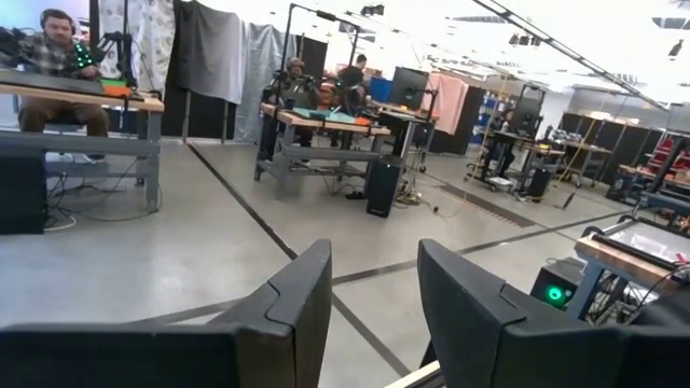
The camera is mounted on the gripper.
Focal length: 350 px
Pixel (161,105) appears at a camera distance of 249.7 cm.
